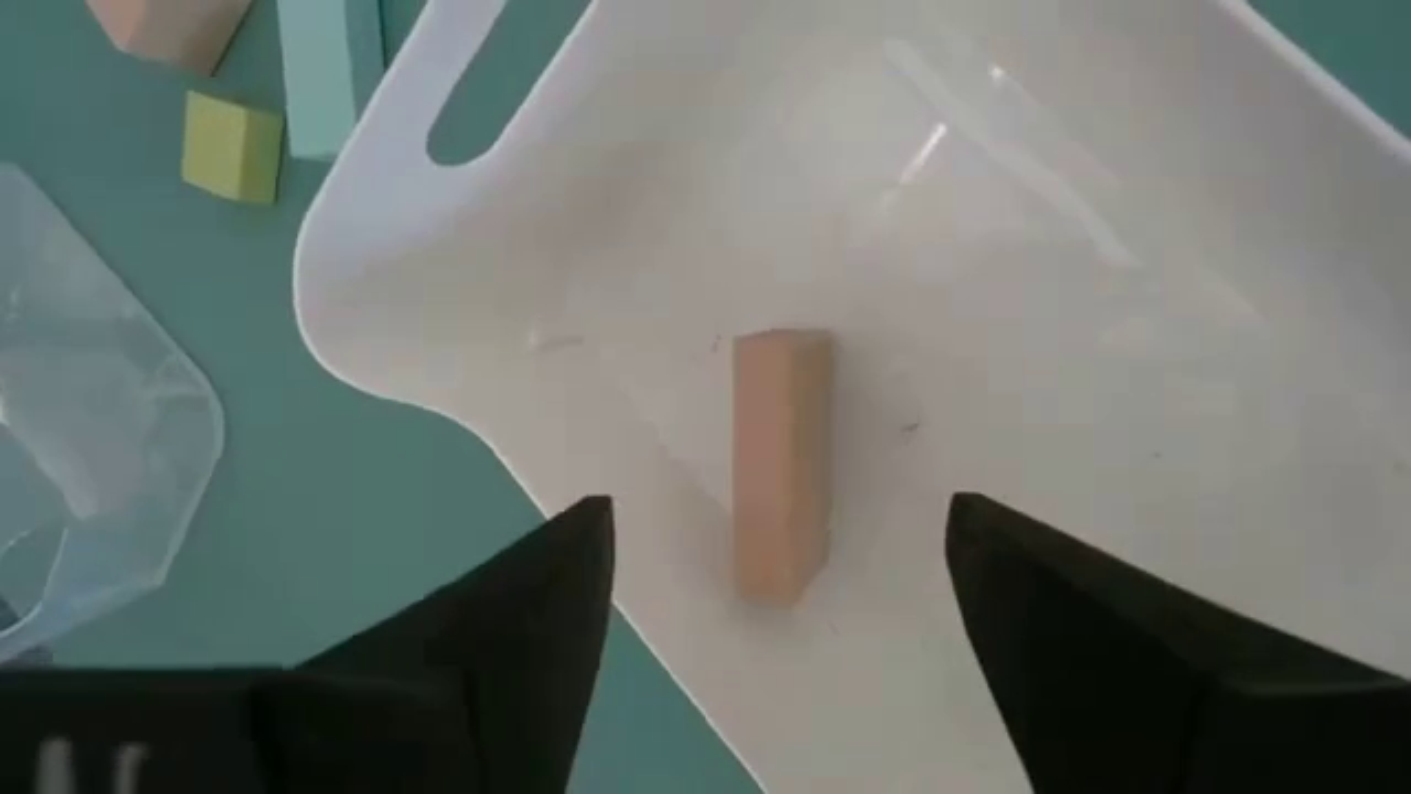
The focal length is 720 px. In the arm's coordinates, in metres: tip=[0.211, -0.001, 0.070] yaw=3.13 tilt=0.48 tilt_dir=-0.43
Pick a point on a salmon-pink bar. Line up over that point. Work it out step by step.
Salmon-pink bar: pixel (783, 462)
Going straight down, the gripper lands at: (878, 434)
Error right in the image ≈ -0.014 m
Error up in the image ≈ -0.002 m
Image right, in the arm's axes = (cos(yaw), sin(yaw)) = (cos(3.13), sin(3.13)) = (-1.000, 0.012)
Image up, in the arm's axes = (-sin(yaw), cos(yaw)) = (-0.012, -1.000)
Move = error right × image right + error up × image up = -0.014 × (-1.000, 0.012) + (-0.002) × (-0.012, -1.000) = (0.014, 0.002) m
Target = tip + move = (0.211, -0.001) + (0.014, 0.002) = (0.225, 0.001) m
Length of the move = √(0.014² + 0.002²) = 0.014 m
Lined up to begin with (within 0.02 m)? 0.014 < 0.02, so yes
